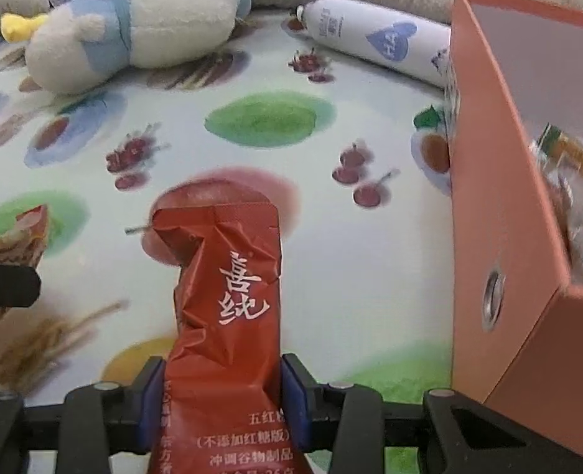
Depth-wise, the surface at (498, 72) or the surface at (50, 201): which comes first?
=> surface at (498, 72)
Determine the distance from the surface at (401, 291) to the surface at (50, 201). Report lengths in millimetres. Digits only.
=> 260
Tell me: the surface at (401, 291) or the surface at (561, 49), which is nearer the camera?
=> surface at (401, 291)
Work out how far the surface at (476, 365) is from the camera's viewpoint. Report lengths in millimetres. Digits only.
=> 165
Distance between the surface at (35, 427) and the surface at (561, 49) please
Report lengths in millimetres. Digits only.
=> 418
